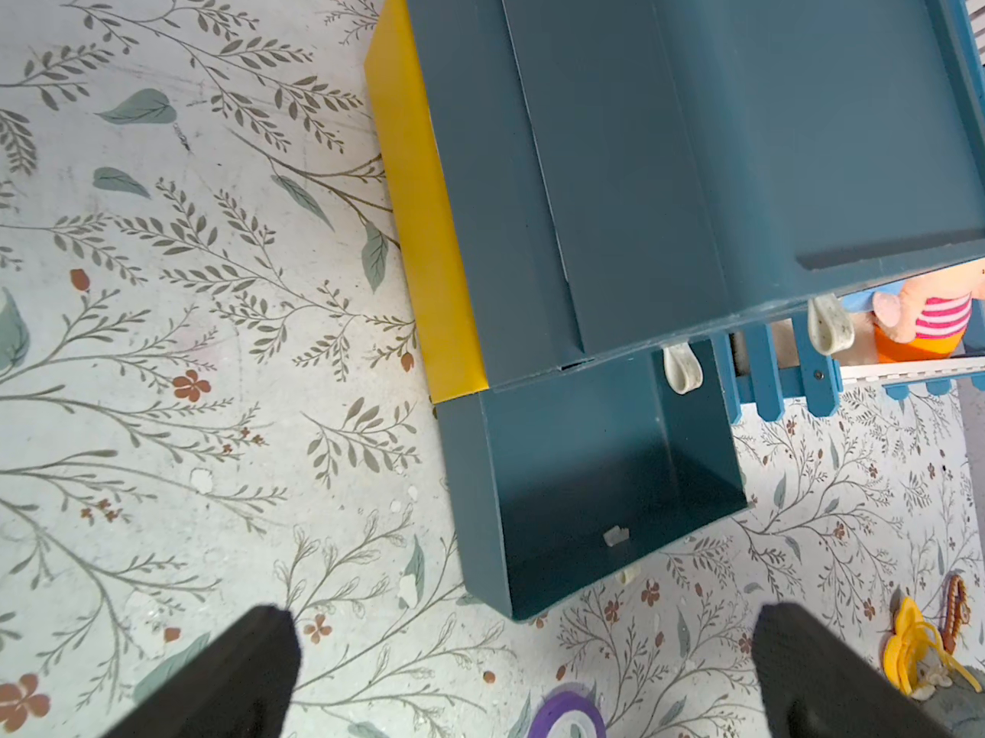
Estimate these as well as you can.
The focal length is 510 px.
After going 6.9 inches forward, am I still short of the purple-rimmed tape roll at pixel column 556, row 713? no
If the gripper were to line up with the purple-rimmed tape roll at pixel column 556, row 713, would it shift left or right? right
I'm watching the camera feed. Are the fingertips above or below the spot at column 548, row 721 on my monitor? above
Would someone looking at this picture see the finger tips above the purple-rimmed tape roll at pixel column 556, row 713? yes
